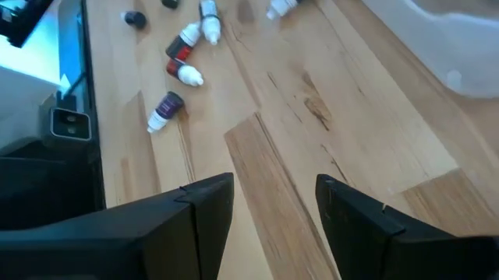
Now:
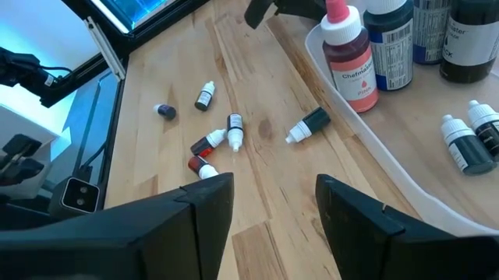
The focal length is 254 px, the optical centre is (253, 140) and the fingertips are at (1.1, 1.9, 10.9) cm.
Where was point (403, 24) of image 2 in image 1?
out of view
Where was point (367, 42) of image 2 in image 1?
out of view
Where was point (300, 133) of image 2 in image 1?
[283, 3]
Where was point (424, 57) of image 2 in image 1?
out of view
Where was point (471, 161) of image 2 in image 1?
out of view
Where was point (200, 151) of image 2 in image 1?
[177, 52]
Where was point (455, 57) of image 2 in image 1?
out of view
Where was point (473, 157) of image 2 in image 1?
out of view
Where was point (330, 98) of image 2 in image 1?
out of view
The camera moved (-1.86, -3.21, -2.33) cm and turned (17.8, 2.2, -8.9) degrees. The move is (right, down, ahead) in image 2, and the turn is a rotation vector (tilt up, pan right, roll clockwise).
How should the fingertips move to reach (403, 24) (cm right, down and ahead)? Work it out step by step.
Match in image 1: out of view, so can't triangulate
Estimated depth ~ 18.9 cm
Right of the camera ~ 11.3 cm
Down from the camera ~ -8.8 cm
Offset = (right, down, depth) - fingertips = (11.3, -8.8, 18.9) - (1.1, 1.9, 10.9) = (10.2, -10.7, 8.0) cm
Between the fingers? no
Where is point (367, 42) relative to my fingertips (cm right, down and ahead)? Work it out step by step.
Match in image 1: out of view, so can't triangulate
Estimated depth ~ 19.1 cm
Right of the camera = (x - centre x) * depth / focal length = (367 - 253) * 19.1 / 254 = 8.6 cm
Down from the camera = (y - centre y) * depth / focal length = (42 - 140) * 19.1 / 254 = -7.4 cm
Offset = (right, down, depth) - fingertips = (8.6, -7.4, 19.1) - (1.1, 1.9, 10.9) = (7.5, -9.3, 8.2) cm
Between the fingers? no
